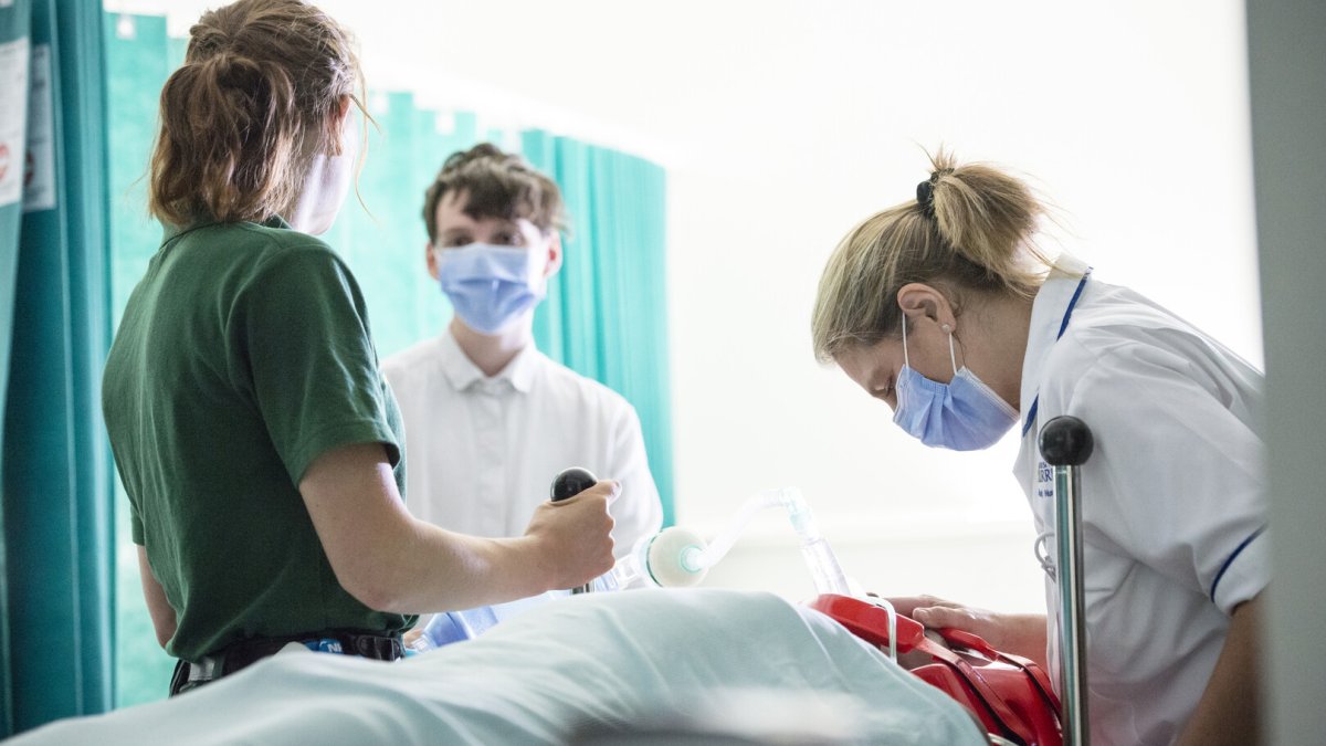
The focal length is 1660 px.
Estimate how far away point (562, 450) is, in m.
2.962
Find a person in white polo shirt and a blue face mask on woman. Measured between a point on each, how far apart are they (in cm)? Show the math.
Person in white polo shirt: pixel (502, 370), depth ≈ 300.1 cm
Blue face mask on woman: pixel (949, 407), depth ≈ 191.8 cm
Offset across the image ≈ 62.6 cm
Depth offset = 300.1 - 191.8 = 108.3 cm
Straight-line distance = √(offset across the image² + depth offset²) = √(62.6² + 108.3²) = 125.1 cm
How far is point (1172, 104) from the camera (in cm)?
341.5
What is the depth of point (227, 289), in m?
1.461
